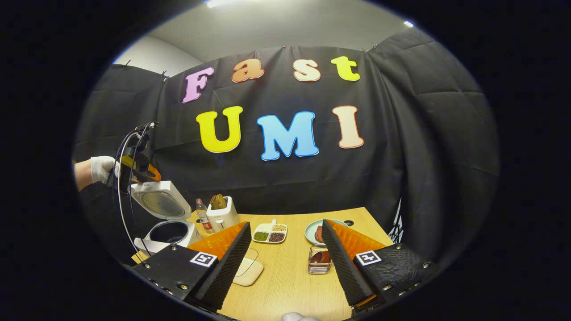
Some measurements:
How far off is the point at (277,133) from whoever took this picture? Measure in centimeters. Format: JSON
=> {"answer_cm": 82.2}
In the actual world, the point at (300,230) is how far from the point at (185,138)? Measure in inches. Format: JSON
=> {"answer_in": 38.3}
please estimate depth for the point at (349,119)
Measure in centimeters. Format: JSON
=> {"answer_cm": 80.0}
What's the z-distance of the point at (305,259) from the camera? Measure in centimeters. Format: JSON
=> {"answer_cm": 40.7}
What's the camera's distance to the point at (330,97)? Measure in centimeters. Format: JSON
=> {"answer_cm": 79.1}
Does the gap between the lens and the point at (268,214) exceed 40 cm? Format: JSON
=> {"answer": true}
